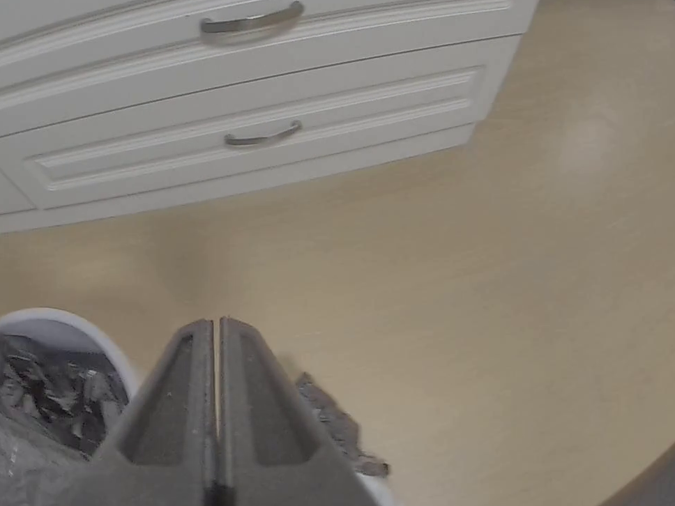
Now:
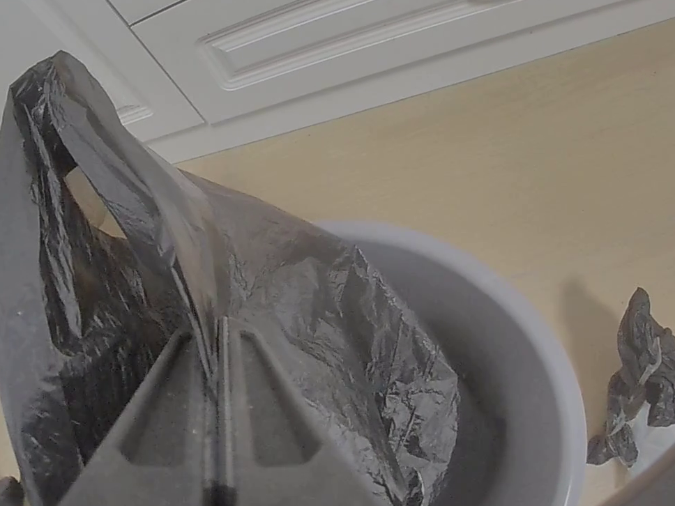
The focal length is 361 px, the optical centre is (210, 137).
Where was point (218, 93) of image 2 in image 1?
[44, 191]
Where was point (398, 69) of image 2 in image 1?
[181, 185]
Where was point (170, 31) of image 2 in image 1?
[6, 150]
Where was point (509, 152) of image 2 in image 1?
[259, 255]
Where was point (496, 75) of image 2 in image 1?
[266, 192]
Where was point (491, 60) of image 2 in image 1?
[260, 182]
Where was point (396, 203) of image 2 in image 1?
[168, 285]
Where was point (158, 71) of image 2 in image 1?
out of view
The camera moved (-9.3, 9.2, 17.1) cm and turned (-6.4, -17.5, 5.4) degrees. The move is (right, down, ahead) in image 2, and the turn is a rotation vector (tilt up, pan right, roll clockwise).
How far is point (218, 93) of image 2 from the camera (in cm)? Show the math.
Match in image 1: (44, 191)
Lens distortion: too large to triangulate
Estimated depth ≈ 44.1 cm
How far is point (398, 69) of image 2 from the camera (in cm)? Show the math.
Match in image 1: (181, 185)
Lens distortion: too large to triangulate
Estimated depth ≈ 41.0 cm
